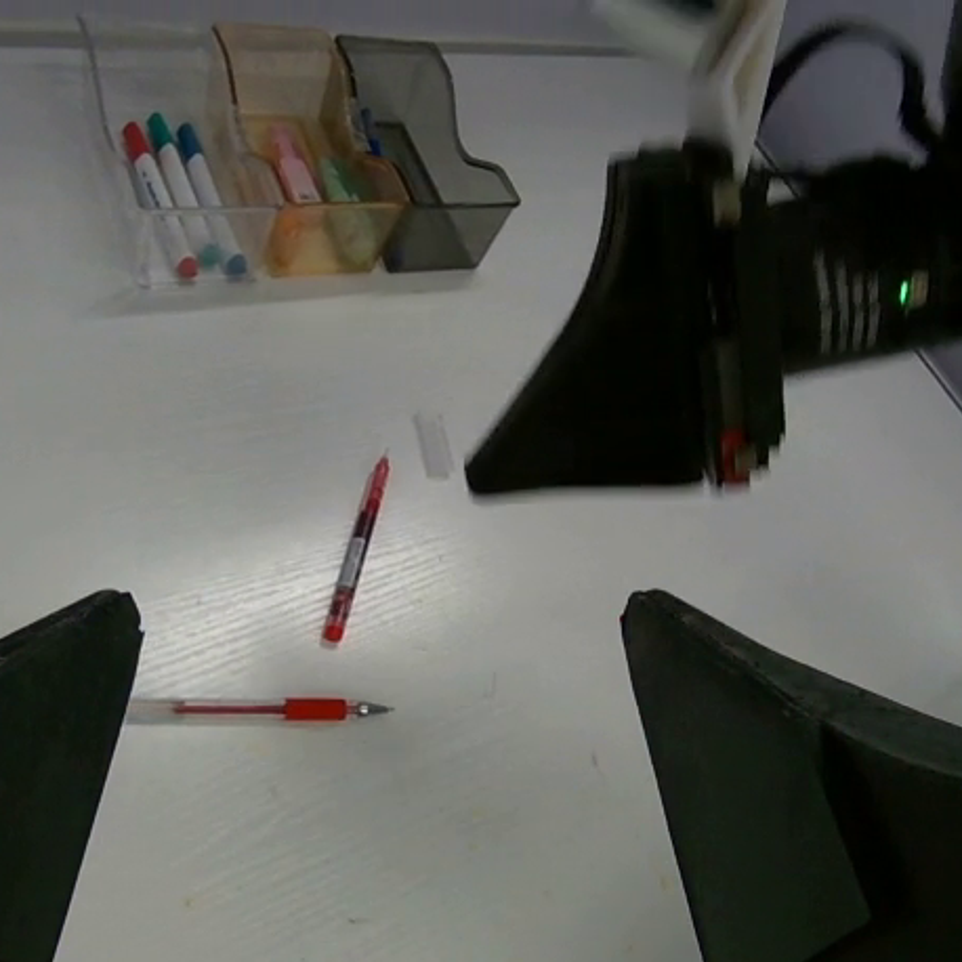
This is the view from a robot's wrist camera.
**Question:** Check whether the red pen at pixel 360,536 lies right of the TCP. Yes or no?
**Answer:** No.

**Question:** Is the gripper going to be short of the red pen at pixel 360,536 even after moving 40cm in the direction it points? Yes or no?
**Answer:** No.

